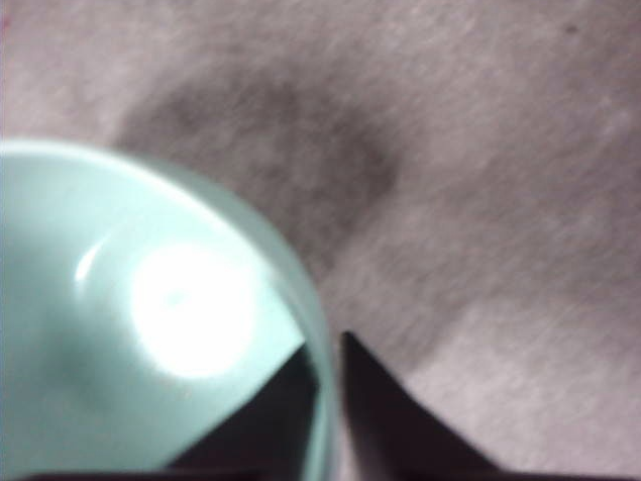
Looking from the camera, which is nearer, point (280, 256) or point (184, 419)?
point (280, 256)

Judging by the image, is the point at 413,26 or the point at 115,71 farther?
the point at 115,71

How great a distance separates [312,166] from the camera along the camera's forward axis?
0.132 metres

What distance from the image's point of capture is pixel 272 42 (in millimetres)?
125

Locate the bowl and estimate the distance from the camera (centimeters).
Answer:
[129, 320], 15.5 centimeters

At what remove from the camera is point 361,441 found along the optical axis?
9.3 centimetres

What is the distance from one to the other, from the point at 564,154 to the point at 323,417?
89 mm

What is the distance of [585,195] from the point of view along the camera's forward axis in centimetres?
11.8

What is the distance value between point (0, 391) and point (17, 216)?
0.053 meters

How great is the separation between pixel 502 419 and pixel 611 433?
0.031m

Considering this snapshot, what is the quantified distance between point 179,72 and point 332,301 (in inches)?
3.23

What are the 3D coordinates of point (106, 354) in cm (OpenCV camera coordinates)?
(-7.2, 3.8, 15.6)

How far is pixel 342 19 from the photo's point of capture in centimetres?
11.9

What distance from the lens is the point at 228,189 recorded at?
0.459 feet

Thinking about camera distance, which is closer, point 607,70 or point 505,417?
point 607,70

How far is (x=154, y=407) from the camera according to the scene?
0.508ft

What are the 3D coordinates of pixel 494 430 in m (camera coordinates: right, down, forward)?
(0.055, 0.060, 0.143)

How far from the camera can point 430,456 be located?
0.069 meters
